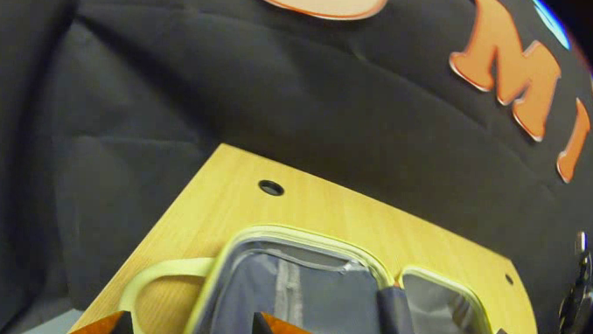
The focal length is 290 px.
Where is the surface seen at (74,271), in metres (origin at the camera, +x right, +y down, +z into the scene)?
(-0.694, 0.386, 0.632)

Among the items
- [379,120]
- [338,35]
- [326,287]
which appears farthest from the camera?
[379,120]

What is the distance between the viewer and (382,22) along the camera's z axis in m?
0.482

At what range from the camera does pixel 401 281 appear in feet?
1.166

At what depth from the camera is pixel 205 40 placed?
0.513 metres

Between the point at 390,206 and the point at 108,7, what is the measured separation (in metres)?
0.883

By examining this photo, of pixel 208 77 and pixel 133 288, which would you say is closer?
pixel 133 288

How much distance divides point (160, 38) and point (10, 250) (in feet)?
2.404

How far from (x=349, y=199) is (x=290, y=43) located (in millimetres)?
424

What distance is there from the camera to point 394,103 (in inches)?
22.90

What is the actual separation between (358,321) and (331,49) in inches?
20.64

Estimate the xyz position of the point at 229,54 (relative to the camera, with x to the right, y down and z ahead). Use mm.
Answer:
(-120, -271, 537)

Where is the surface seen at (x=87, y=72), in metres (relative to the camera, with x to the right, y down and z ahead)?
(-0.444, -0.270, 0.473)

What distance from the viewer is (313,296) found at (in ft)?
1.001

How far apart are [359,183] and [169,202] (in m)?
0.508

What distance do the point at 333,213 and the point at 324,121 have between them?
226 mm

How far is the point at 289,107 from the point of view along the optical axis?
61.0cm

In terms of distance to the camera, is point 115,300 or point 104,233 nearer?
point 115,300

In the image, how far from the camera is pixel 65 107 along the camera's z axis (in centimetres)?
47.9

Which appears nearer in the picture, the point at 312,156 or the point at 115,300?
the point at 115,300

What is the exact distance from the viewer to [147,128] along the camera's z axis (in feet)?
1.976

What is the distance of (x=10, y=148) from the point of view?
1.198 ft

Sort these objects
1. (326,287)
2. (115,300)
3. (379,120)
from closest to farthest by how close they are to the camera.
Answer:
(115,300)
(326,287)
(379,120)
